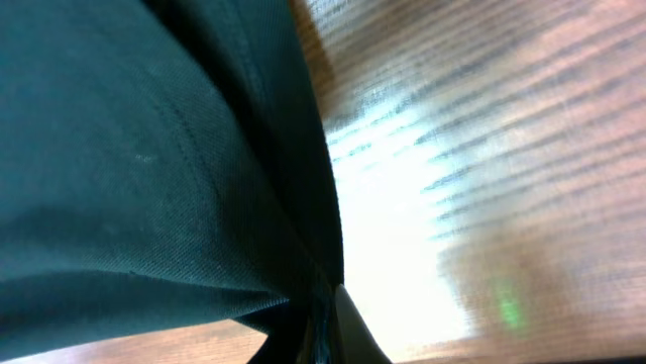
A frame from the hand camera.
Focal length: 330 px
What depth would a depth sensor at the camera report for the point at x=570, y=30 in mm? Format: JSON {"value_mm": 95}
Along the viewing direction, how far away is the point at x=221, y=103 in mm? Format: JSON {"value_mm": 116}
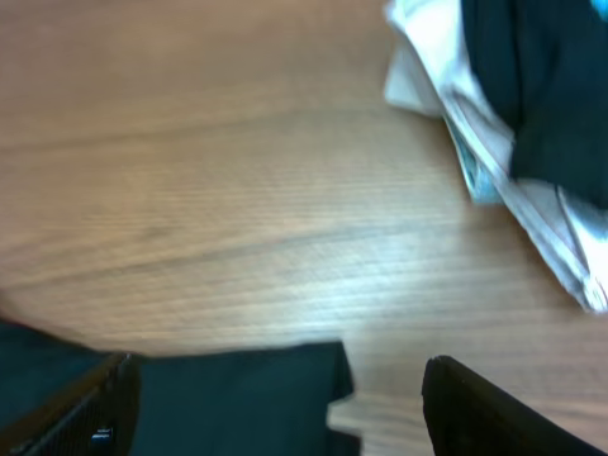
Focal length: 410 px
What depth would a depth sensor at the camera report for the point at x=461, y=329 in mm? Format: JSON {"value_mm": 287}
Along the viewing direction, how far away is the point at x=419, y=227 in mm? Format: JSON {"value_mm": 306}
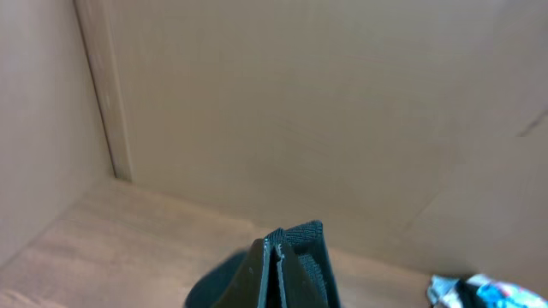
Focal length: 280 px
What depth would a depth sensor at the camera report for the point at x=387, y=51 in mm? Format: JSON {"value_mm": 502}
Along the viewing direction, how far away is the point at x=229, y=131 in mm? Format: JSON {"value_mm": 680}
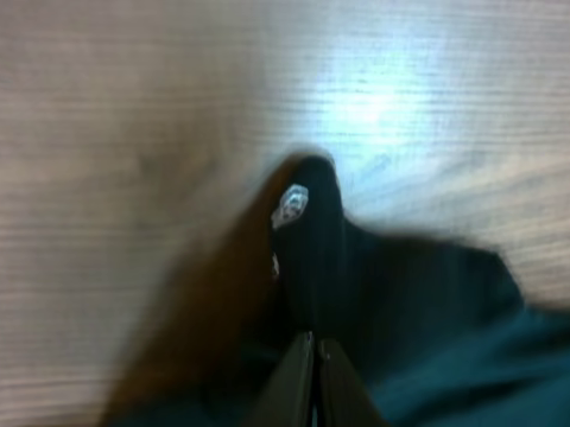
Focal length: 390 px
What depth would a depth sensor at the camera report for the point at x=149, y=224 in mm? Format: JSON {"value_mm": 214}
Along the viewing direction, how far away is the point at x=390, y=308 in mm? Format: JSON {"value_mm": 219}
